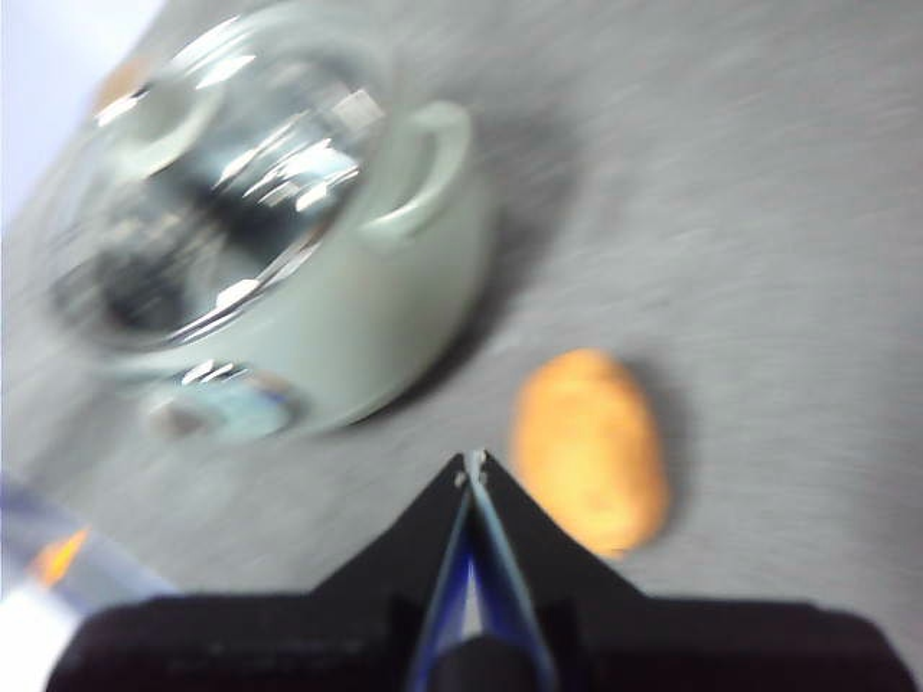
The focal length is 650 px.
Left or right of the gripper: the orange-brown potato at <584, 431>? right
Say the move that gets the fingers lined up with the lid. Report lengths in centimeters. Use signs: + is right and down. (-17.6, -1.6)
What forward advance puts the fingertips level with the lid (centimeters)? 33.9
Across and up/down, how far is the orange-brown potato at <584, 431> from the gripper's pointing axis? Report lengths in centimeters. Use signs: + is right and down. (5.1, 7.0)
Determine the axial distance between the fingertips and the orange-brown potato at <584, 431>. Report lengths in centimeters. 14.2
